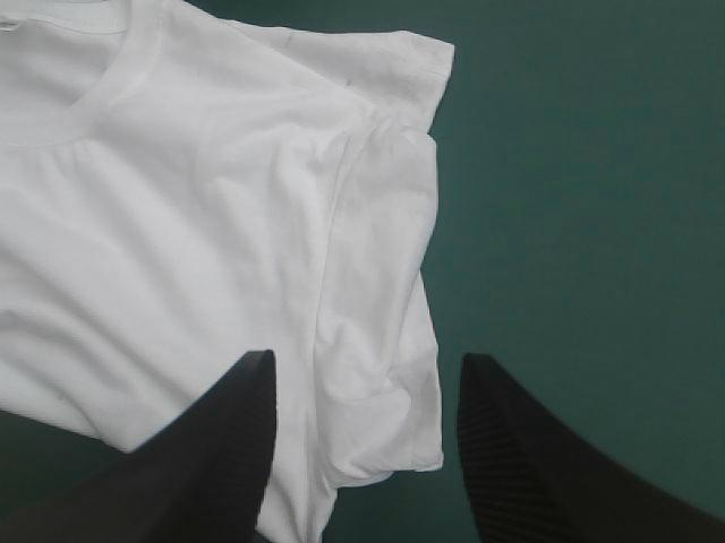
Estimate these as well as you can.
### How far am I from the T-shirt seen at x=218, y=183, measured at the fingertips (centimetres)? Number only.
27.6

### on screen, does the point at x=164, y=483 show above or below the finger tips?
below

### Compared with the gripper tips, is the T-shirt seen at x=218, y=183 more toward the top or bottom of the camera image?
top

